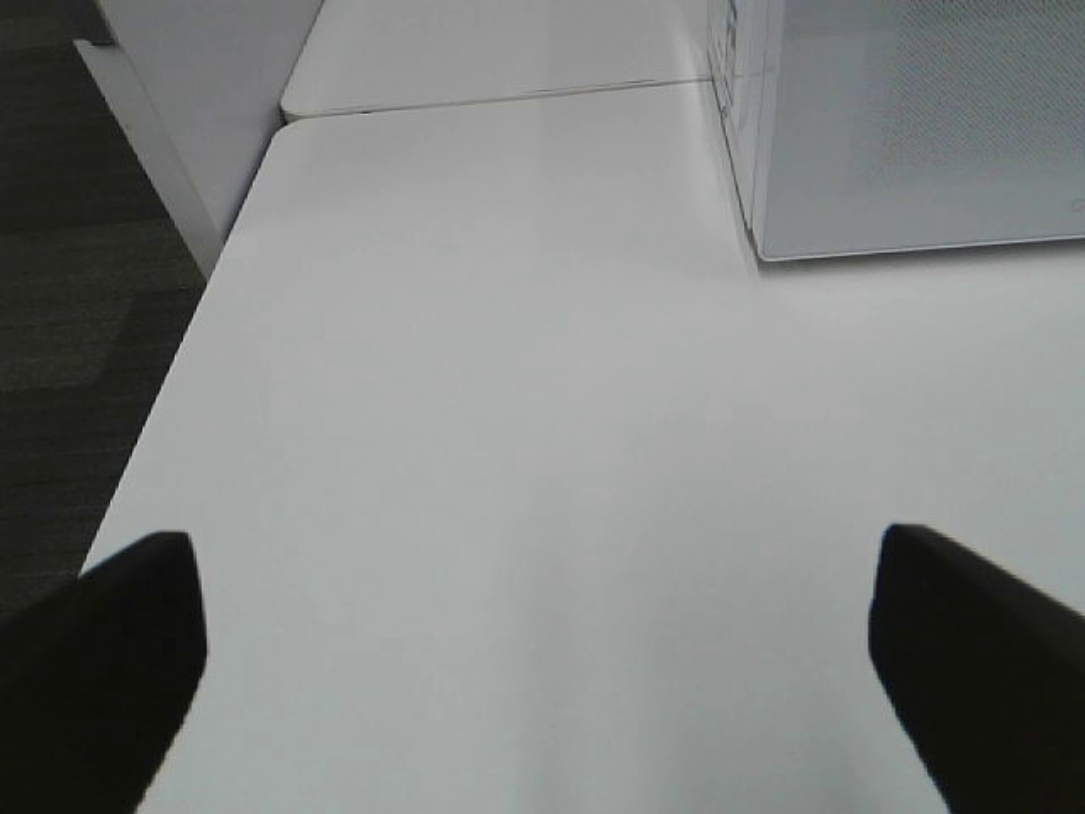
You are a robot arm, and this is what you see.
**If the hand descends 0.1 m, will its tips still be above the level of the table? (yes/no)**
Yes.

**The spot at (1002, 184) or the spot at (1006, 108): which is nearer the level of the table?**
The spot at (1002, 184).

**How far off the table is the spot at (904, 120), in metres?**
0.103 m.

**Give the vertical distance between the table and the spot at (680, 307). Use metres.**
0.000 m.

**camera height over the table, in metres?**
0.352 m.

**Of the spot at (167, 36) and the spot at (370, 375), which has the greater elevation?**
The spot at (167, 36).

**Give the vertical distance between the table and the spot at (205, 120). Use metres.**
0.062 m.

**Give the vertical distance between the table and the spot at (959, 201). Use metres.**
0.050 m.

